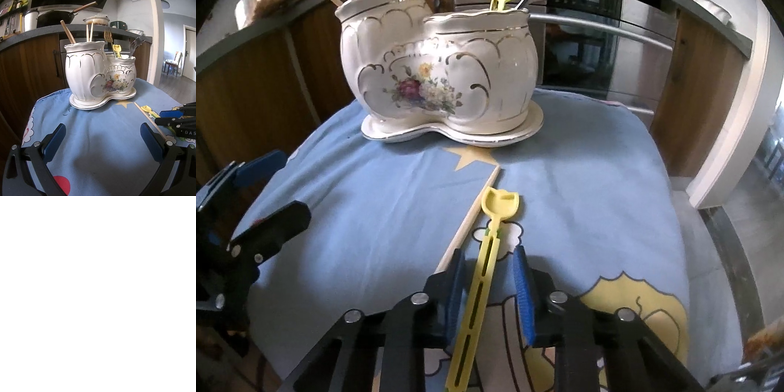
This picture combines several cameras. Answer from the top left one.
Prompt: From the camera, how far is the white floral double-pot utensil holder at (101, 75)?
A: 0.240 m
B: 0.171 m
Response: B: 0.171 m

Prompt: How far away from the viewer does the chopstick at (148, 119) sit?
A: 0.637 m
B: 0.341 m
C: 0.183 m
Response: C: 0.183 m

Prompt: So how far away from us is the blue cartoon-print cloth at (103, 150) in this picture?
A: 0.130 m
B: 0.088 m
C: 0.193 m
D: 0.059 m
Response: A: 0.130 m

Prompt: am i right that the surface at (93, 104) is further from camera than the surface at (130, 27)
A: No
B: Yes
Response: A: No

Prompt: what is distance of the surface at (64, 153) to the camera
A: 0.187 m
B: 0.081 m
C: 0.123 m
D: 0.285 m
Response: C: 0.123 m

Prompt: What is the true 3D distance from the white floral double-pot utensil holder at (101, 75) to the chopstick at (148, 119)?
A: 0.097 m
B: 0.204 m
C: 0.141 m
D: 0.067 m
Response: C: 0.141 m

